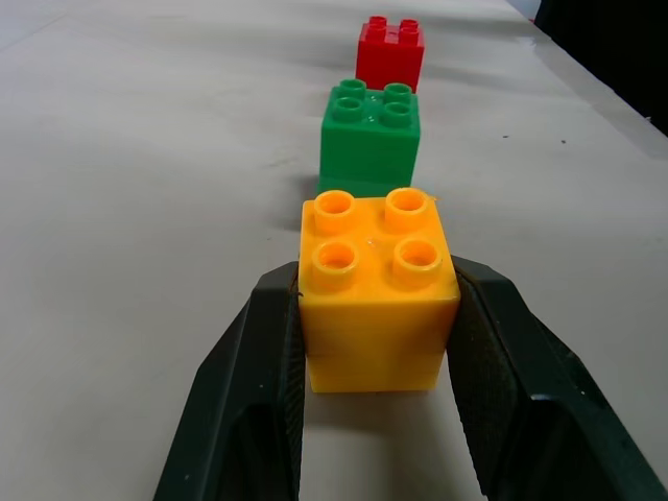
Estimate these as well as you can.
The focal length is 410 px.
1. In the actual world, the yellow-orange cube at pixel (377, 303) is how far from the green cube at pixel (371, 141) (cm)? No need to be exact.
Looks like 6 cm.
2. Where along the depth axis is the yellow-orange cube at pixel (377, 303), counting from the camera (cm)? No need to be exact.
8 cm or so.
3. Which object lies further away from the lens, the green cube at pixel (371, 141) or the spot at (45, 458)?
The green cube at pixel (371, 141).
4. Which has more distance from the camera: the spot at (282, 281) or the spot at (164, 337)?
My answer is the spot at (164, 337).
